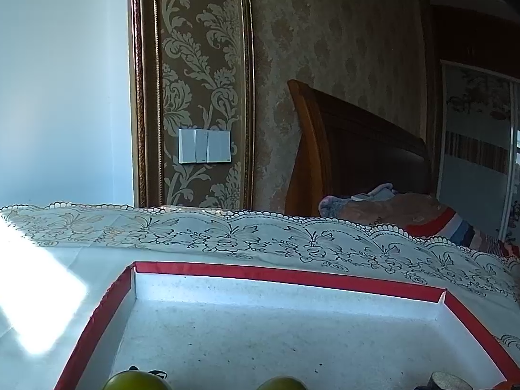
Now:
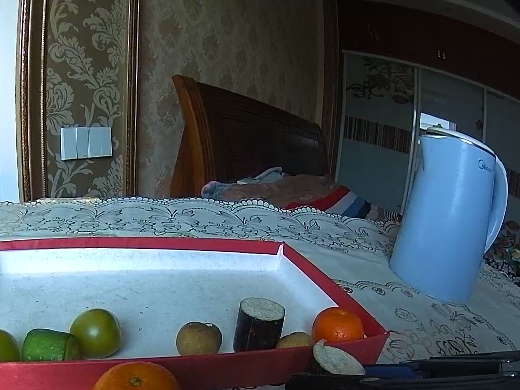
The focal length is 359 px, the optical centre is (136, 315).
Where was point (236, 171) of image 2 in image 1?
[351, 186]
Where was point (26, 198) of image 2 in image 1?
[142, 201]
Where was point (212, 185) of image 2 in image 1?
[329, 200]
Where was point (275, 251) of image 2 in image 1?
[436, 298]
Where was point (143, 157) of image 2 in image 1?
[260, 165]
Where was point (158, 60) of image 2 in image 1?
[273, 64]
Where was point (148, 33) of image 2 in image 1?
[261, 34]
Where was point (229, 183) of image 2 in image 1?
[345, 198]
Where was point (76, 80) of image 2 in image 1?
[193, 78]
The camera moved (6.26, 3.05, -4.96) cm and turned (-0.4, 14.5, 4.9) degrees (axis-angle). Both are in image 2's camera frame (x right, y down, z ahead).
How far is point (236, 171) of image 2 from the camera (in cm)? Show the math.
In image 1: (351, 186)
Lens distortion: too large to triangulate
Depth by eye ≈ 133.7 cm
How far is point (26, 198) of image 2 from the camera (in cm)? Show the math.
In image 1: (142, 201)
Lens distortion: too large to triangulate
Depth by eye ≈ 83.2 cm
